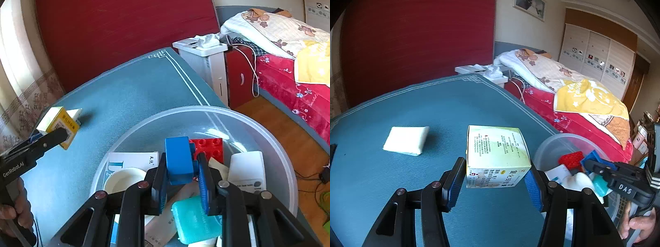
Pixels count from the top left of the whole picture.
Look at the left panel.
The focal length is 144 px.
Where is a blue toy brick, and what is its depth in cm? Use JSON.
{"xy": [179, 159], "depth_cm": 10.5}
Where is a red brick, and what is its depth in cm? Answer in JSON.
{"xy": [210, 146], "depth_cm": 16.1}
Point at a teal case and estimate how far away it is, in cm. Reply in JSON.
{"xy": [195, 220], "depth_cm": 8.8}
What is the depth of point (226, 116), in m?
0.173
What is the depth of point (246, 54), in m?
0.933
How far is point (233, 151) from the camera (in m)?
0.174
